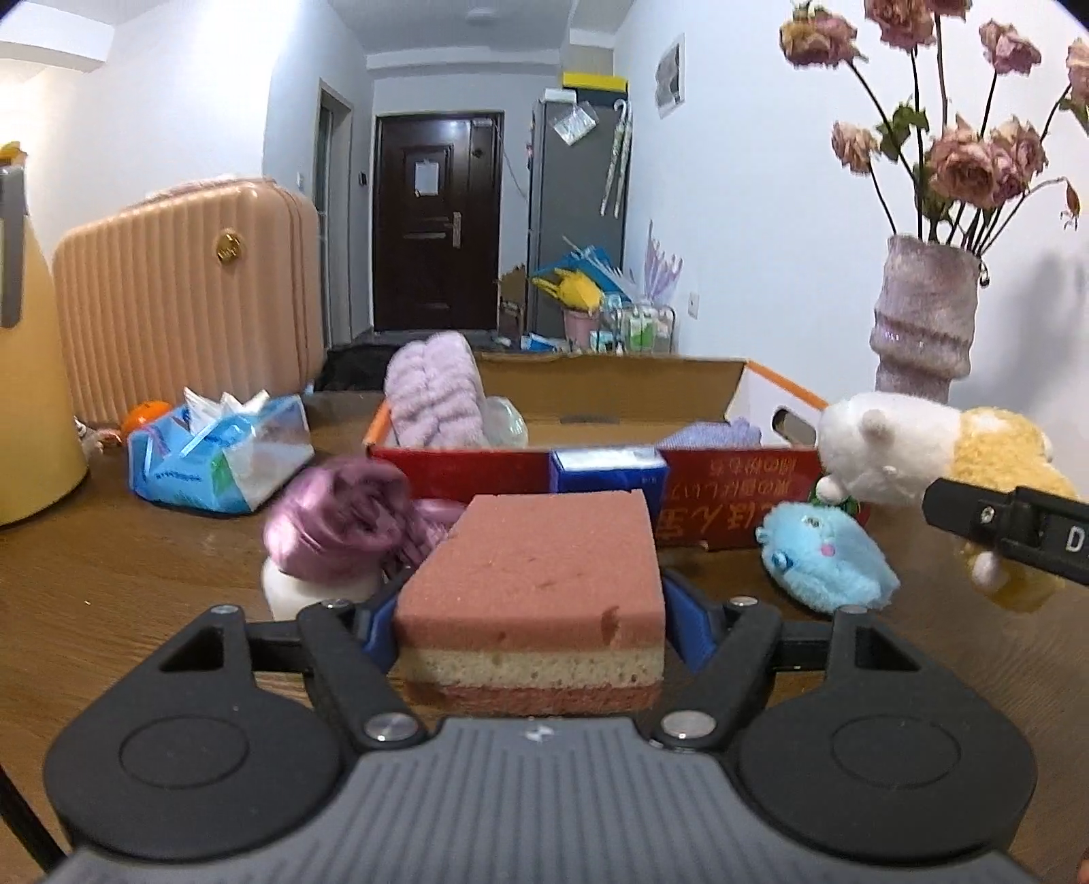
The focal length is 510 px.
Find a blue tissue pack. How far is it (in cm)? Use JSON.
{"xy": [608, 468], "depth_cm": 23.4}
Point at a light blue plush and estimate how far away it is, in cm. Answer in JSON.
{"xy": [824, 557], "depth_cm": 23.3}
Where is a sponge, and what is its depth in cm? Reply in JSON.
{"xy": [537, 584], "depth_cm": 12.0}
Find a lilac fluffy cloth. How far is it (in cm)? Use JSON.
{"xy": [431, 394], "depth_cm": 29.0}
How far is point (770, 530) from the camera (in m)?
0.267
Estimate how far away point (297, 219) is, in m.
0.418
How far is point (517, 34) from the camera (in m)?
3.076
